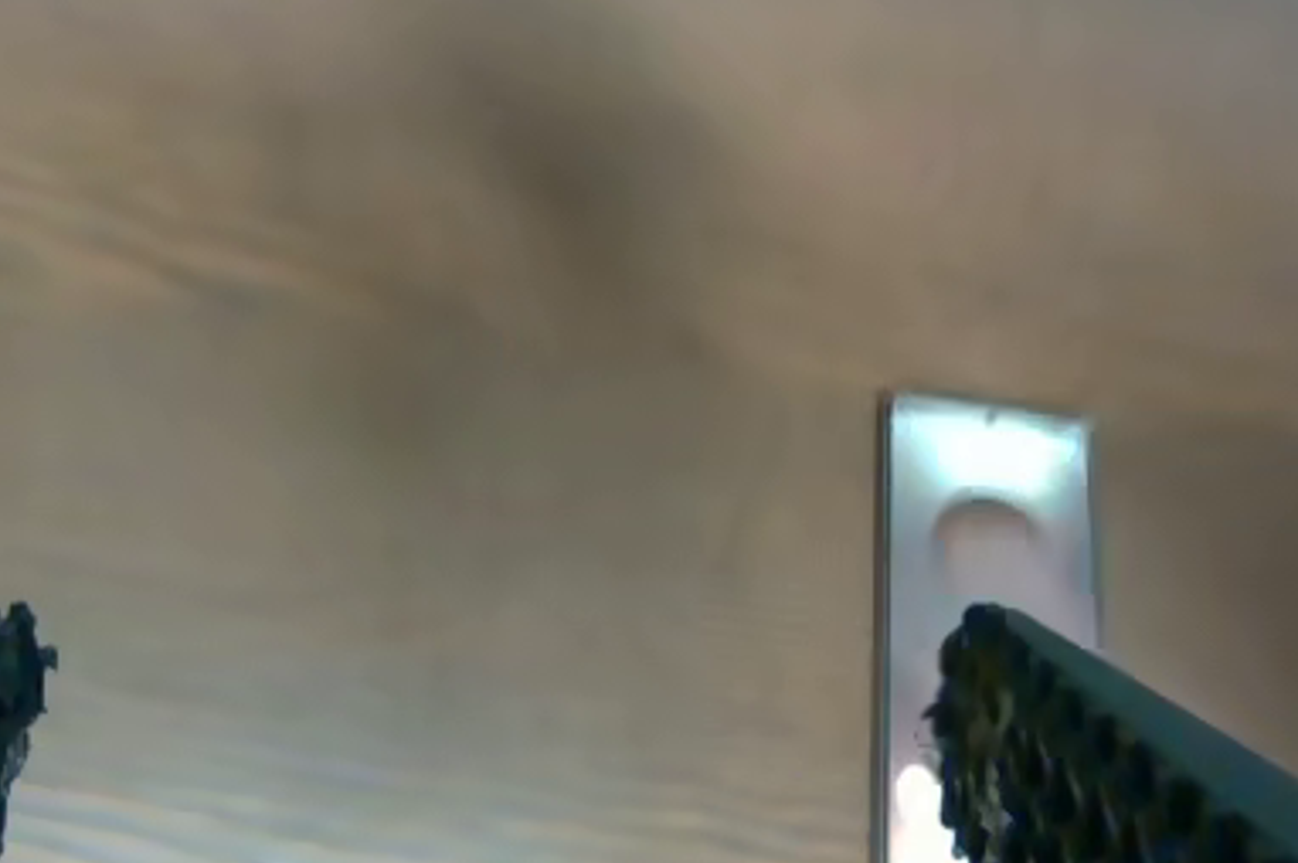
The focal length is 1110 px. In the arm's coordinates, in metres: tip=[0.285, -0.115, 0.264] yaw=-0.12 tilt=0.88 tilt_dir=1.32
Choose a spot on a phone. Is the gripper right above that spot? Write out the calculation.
Phone: pixel (983, 518)
Where the gripper would land: (344, 738)
Gap right in the picture ≈ 0.227 m
Gap up in the picture ≈ 0.077 m
Picture right, in the arm's axes = (cos(yaw), sin(yaw)) = (cos(-0.12), sin(-0.12)) = (0.993, -0.120)
Picture up, in the arm's axes = (-sin(yaw), cos(yaw)) = (0.120, 0.993)
Move = gap right · picture right + gap up · picture up = 0.227 · (0.993, -0.120) + 0.077 · (0.120, 0.993) = (0.235, 0.049) m
Target = tip + move = (0.285, -0.115) + (0.235, 0.049) = (0.520, -0.066) m
Distance to move = √(0.235² + 0.049²) = 0.240 m
Lined up (within 0.02 m)? 0.240 ≥ 0.02, so no
